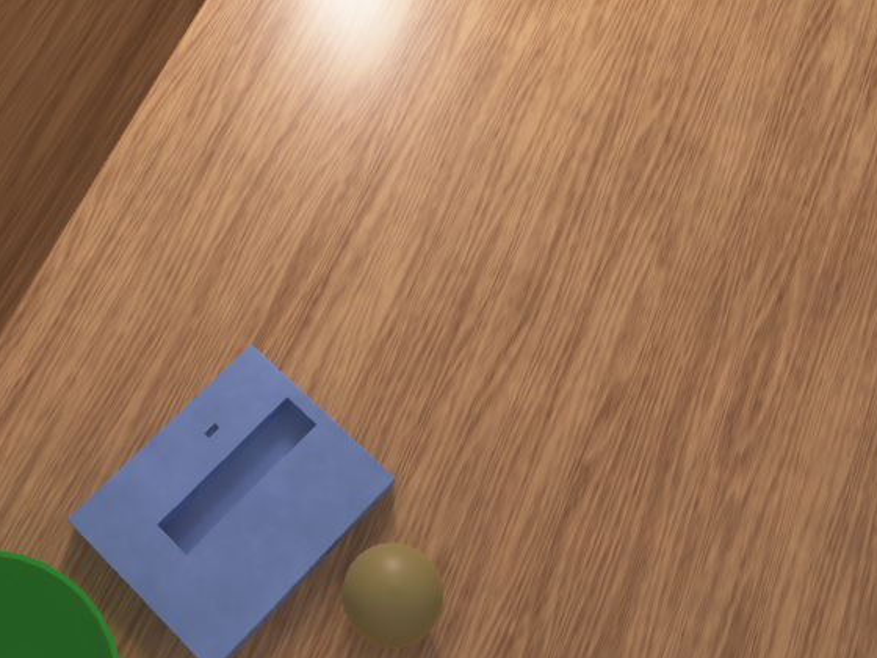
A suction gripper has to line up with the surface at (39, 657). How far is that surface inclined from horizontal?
Approx. 9 deg
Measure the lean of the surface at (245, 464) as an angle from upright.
Approx. 89 deg
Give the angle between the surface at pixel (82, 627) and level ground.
Approx. 56 deg
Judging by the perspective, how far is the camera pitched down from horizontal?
Approx. 69 deg
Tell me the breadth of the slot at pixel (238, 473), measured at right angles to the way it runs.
Approx. 25 mm
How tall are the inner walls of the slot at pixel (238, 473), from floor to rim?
Approx. 17 mm
